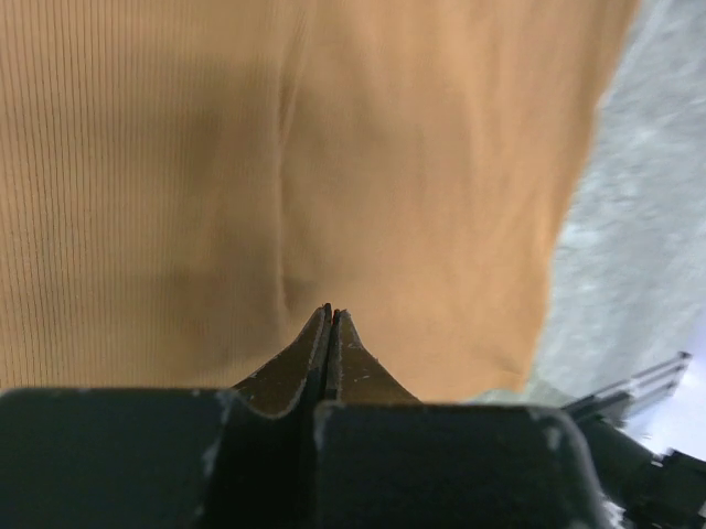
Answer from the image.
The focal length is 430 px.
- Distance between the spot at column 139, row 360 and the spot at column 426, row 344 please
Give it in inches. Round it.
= 6
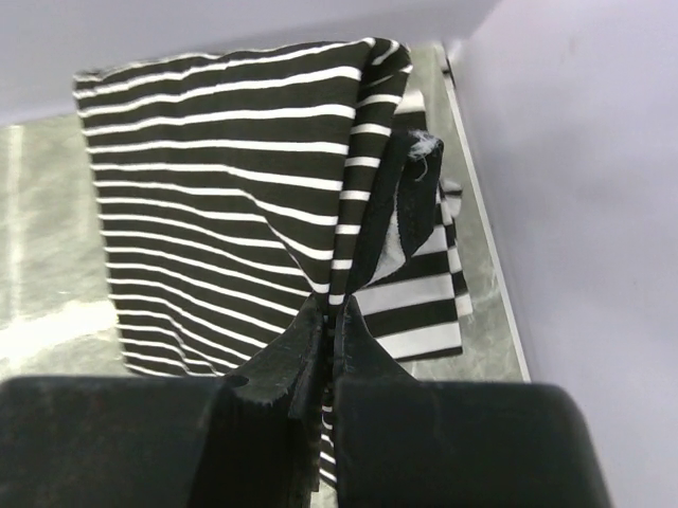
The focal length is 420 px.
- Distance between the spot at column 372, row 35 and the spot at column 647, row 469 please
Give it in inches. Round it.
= 15
